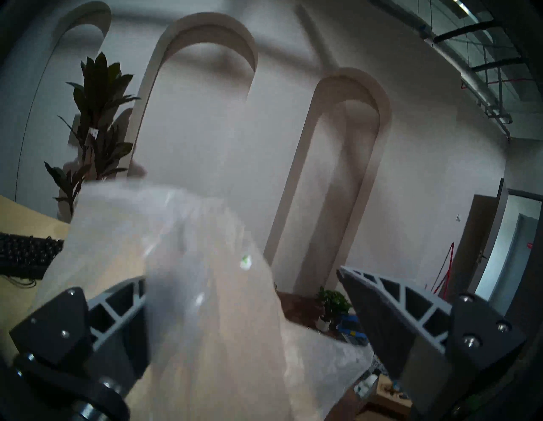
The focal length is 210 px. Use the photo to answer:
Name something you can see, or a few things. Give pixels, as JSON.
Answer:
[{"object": "keyboard", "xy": [26, 255]}]

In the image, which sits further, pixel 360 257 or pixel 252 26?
pixel 360 257

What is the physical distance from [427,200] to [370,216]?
27.77 inches

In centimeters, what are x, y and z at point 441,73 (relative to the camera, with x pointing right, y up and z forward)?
(183.8, 145.9, 173.6)

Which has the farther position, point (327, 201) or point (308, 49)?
point (327, 201)

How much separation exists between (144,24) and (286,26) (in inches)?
44.22

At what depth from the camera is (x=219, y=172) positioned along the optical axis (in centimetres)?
175.3

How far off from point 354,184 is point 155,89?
1.984 meters

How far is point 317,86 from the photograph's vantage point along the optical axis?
175.1cm

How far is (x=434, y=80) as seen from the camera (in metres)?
1.737

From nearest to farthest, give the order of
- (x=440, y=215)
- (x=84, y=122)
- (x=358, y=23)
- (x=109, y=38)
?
(x=84, y=122), (x=109, y=38), (x=358, y=23), (x=440, y=215)

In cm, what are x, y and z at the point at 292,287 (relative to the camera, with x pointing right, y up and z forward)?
(24.7, -78.6, 206.7)

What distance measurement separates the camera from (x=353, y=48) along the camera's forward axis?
1565mm

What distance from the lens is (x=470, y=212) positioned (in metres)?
2.329

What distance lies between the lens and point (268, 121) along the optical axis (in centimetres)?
156.8

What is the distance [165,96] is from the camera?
1.576 m

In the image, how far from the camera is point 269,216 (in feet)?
5.595

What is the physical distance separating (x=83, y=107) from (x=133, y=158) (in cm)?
57.0
